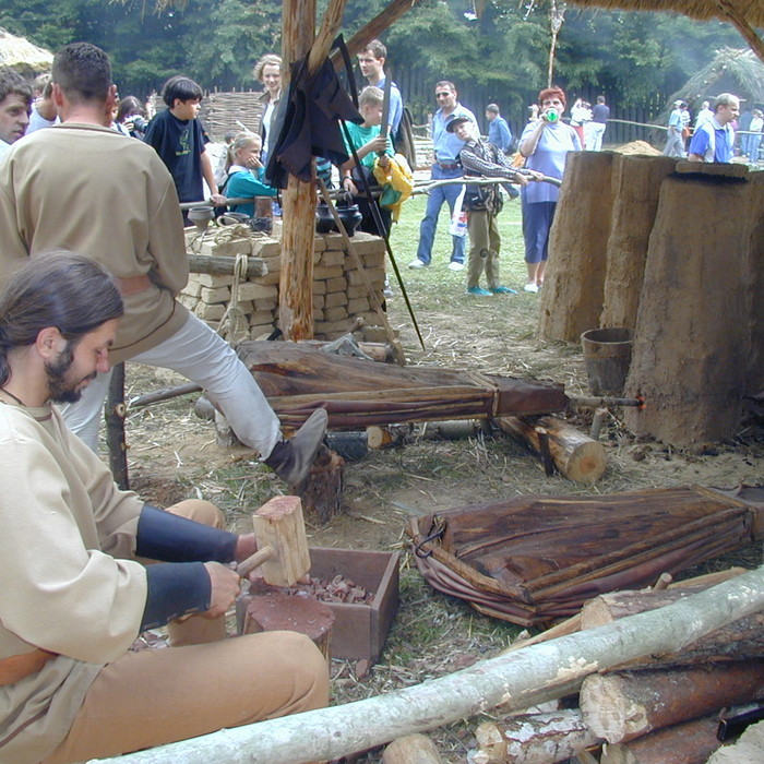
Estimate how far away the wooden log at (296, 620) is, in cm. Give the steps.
Edge pixels: (246, 608), (331, 635)
Real size ≈ 25.0 cm
Size in pixels = √((331 − 246)² + (635 − 608)²) = 89 px
Focal length ≈ 850 px
Distance from the camera = focal length × real size / size in pixels = 850 × 25.0 / 89 = 238.8 cm
